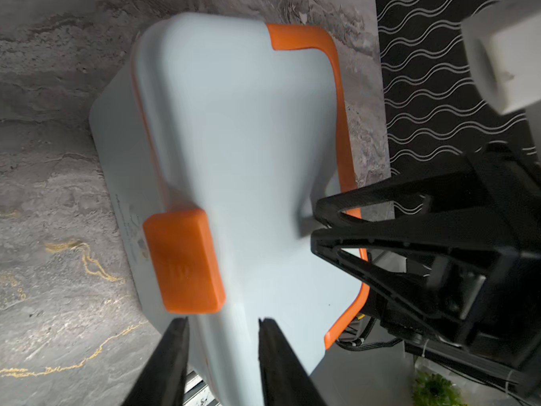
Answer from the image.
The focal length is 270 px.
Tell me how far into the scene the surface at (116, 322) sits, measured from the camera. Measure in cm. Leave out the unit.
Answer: 23.0
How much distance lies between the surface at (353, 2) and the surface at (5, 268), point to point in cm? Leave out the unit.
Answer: 67.1
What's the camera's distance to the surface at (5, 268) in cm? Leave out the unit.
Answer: 16.8
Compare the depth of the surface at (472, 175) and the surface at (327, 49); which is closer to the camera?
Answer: surface at (472, 175)
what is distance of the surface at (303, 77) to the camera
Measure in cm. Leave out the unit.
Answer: 17.1
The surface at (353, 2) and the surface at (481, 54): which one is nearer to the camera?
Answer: surface at (481, 54)
